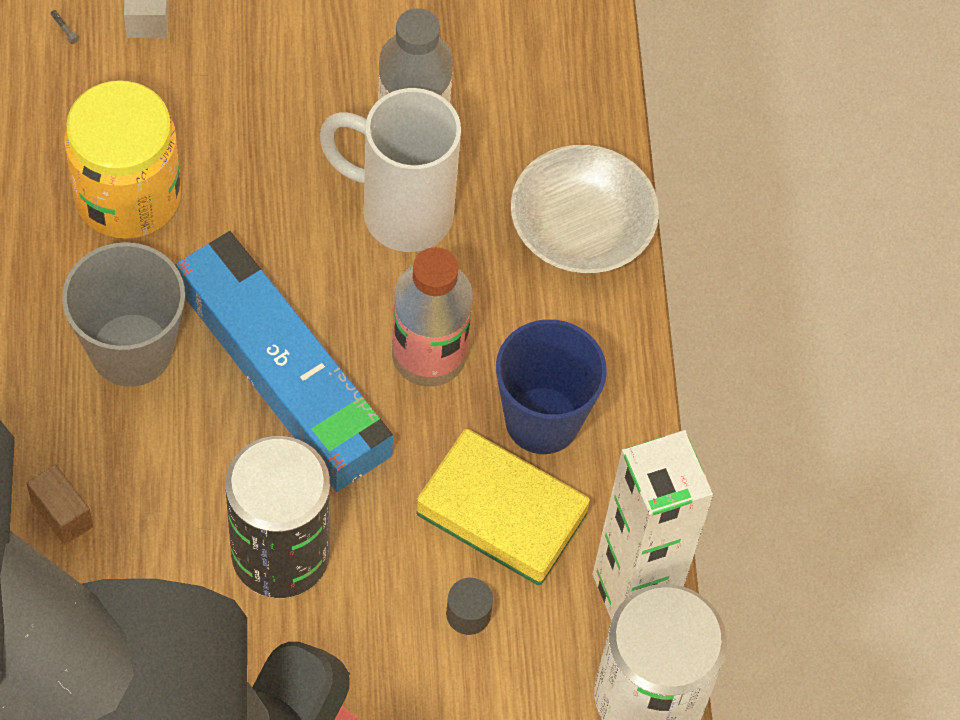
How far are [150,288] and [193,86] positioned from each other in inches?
7.71

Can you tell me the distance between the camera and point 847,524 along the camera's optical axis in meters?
2.606

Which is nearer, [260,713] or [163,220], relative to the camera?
[260,713]

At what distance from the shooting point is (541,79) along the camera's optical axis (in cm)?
194.7

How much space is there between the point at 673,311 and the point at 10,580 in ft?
5.445

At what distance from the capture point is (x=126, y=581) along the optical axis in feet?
3.770

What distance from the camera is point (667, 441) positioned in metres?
1.594

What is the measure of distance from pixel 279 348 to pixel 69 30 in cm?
32.3

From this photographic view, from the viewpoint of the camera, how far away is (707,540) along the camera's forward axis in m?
2.590

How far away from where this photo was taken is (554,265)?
1.848m

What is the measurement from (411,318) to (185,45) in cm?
33.2

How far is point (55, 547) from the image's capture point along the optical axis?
1.757 metres

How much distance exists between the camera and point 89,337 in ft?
5.711

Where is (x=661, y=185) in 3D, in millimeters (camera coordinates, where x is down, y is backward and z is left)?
(-185, -2773, -192)

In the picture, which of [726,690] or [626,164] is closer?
[626,164]

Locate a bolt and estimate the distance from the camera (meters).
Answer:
(65, 28), 1.938 meters

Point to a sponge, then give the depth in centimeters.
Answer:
(502, 506), 175.9 centimeters

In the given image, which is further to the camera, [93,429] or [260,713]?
[93,429]

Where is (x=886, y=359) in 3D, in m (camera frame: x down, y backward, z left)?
(-0.001, -2.693, -0.418)
